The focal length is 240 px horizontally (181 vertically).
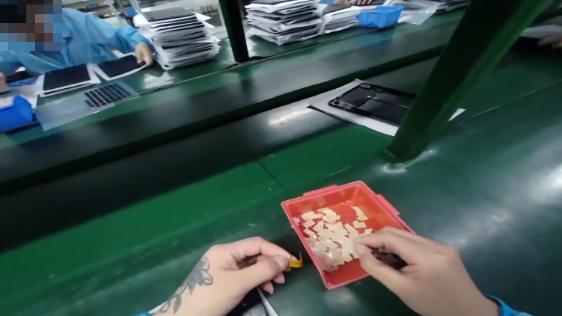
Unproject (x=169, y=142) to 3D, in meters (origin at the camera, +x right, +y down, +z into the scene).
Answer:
(-0.259, -0.048, 0.532)

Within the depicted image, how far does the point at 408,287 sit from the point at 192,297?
17.5 centimetres

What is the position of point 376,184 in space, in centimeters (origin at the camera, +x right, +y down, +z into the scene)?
(15.9, 6.0, 41.4)

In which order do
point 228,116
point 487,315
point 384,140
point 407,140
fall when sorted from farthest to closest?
point 228,116
point 384,140
point 407,140
point 487,315

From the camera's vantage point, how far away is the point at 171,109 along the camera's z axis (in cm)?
88.6

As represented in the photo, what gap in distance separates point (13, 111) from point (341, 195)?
0.96 m

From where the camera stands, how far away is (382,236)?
0.23m

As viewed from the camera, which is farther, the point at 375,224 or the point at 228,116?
the point at 228,116

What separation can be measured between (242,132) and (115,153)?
0.29 m

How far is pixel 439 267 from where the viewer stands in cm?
19.7

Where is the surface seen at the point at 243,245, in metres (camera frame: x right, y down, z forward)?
(-0.036, 0.110, 0.216)

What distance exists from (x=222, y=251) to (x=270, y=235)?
0.490 feet

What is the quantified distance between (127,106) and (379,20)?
1.03 m

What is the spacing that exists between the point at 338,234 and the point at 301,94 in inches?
18.65

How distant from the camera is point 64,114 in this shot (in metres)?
0.68

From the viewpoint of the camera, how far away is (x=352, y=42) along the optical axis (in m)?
1.00

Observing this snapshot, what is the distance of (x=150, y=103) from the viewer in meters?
0.81

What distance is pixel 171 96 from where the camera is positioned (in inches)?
32.83

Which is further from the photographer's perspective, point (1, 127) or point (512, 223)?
point (1, 127)

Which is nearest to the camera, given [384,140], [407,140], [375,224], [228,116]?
[375,224]

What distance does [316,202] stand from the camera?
15.00 inches

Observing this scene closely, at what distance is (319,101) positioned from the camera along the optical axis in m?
0.63
